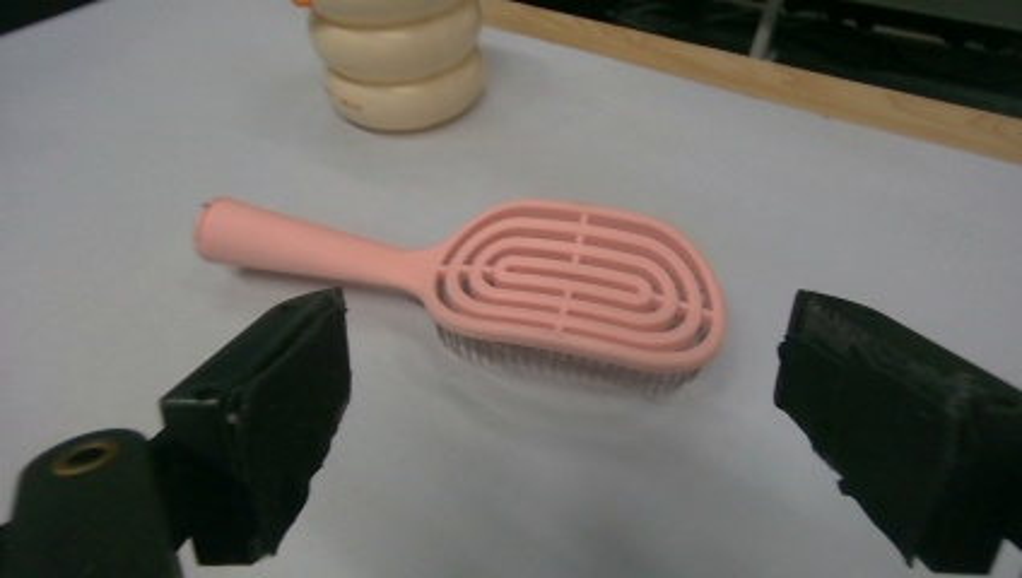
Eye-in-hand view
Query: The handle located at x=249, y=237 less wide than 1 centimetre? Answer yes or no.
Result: no
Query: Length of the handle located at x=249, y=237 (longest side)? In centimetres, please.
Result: 10
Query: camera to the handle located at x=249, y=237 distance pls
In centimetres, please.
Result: 22
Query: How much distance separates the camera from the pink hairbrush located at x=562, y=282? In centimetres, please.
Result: 20
